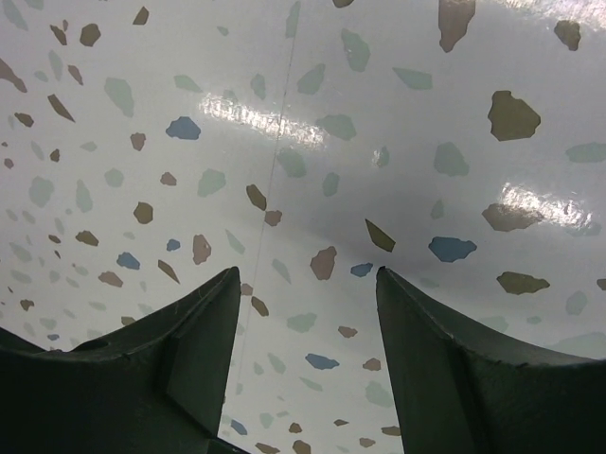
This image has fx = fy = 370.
in the picture how much farther away the spot at (106, 201) is than the spot at (537, 93) Answer: Estimated 9.1 centimeters.
is the camera less than 7 centimeters away from the spot at (254, 87) Answer: No.
Assess if the spot at (502, 427) is at a larger distance from the camera than the spot at (108, 154). Answer: No.
Where along the depth axis is the spot at (571, 76), counting from the camera? Answer: 12.0 centimeters, roughly.
Could you estimate how far the spot at (439, 431) is from the camera? Answer: Around 7.8 centimeters.
dist the spot at (106, 201) to the spot at (502, 427)? Answer: They're about 22.3 centimeters apart.
